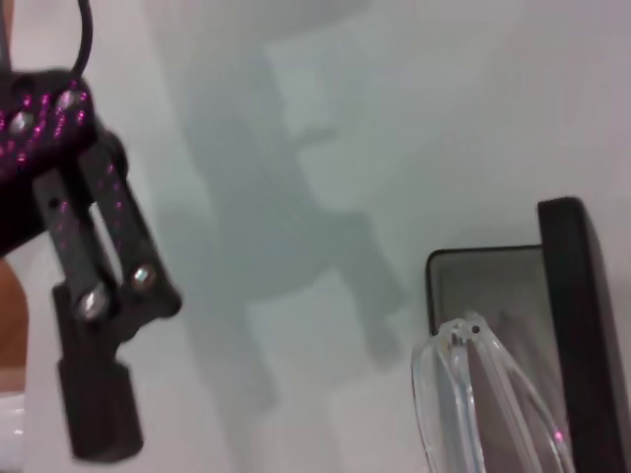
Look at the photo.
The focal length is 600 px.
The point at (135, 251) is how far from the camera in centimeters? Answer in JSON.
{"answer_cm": 12}
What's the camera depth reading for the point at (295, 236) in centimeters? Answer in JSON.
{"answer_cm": 31}
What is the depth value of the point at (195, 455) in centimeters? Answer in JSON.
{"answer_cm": 28}
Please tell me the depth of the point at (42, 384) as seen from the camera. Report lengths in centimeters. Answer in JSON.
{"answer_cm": 30}
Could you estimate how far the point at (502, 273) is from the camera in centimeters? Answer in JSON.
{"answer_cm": 29}
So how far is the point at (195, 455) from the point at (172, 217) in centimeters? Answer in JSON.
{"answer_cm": 12}
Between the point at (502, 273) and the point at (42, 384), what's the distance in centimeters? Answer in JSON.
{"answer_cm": 23}
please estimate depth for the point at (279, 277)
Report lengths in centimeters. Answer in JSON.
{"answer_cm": 30}
